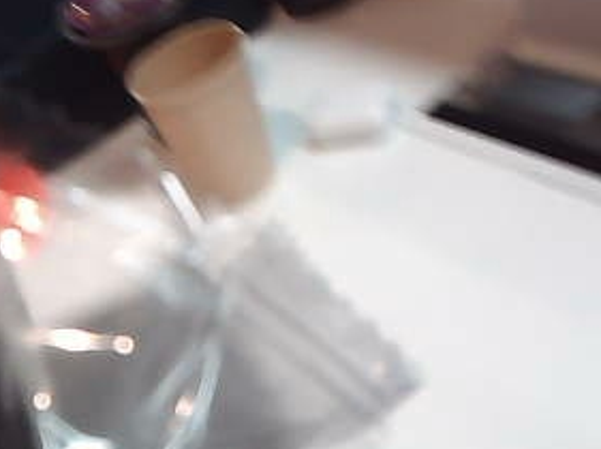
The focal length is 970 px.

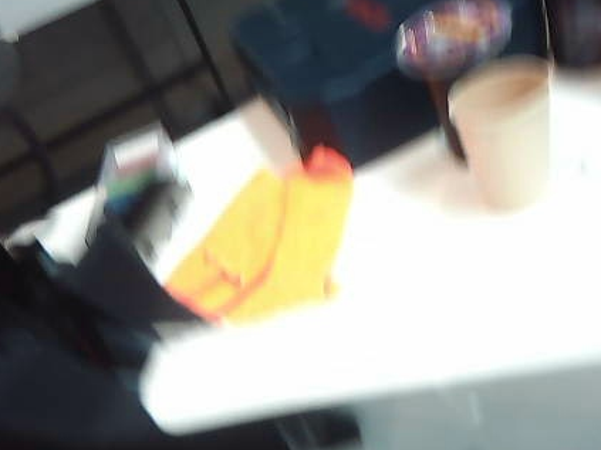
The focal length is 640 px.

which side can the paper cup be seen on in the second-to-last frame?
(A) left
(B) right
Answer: (A)
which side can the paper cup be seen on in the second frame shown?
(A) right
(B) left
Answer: (A)
